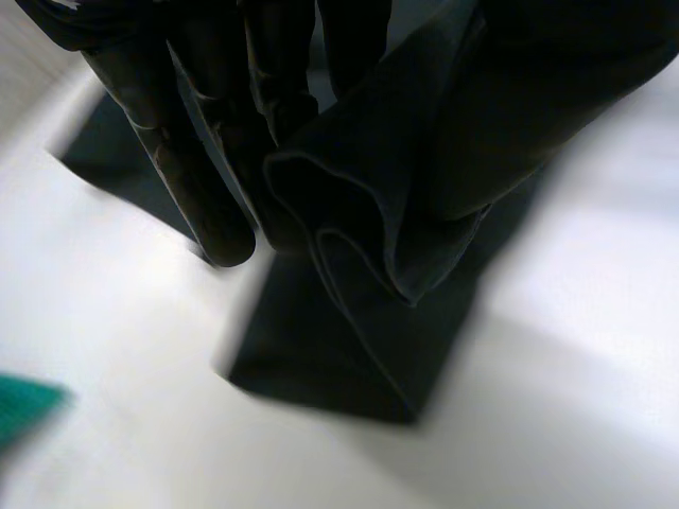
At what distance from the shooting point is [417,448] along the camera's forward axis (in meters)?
0.24

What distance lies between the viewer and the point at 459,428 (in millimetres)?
238

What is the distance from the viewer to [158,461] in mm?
302

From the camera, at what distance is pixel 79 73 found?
0.66m

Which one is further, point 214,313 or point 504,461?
point 214,313

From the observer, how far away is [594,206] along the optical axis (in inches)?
10.28

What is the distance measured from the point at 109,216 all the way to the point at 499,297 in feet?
1.31

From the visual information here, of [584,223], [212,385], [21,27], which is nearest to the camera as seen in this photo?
[584,223]

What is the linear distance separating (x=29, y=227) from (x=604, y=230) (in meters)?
0.57

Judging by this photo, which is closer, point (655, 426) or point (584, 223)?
point (655, 426)

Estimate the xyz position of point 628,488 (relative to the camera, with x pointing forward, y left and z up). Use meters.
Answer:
(0.197, -0.137, -0.110)

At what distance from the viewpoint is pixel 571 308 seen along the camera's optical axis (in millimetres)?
241

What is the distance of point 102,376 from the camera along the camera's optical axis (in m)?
0.35

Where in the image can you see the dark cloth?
(361,212)

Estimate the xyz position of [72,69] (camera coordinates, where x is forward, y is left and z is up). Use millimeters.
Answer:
(653, 424, 299)

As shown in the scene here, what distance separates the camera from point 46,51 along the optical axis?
62.2cm

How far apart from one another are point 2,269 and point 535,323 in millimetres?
533

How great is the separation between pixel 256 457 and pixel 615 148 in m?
0.32
